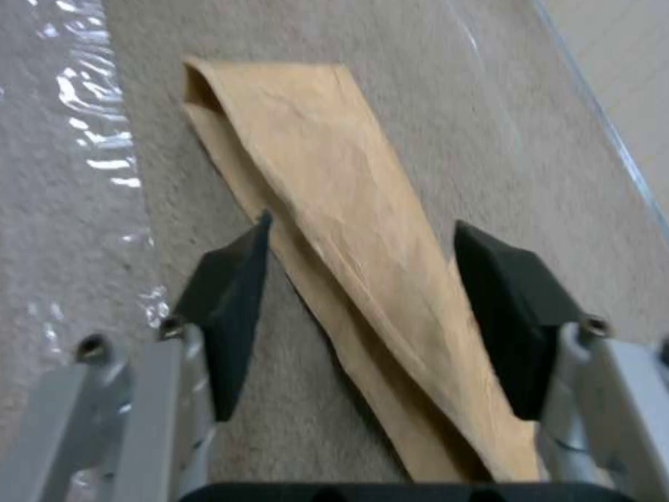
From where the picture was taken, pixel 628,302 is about 335 millimetres away.
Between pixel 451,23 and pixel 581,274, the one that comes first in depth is pixel 581,274.
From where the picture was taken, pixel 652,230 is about 454 millimetres away.
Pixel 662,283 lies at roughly 402 millimetres from the camera.
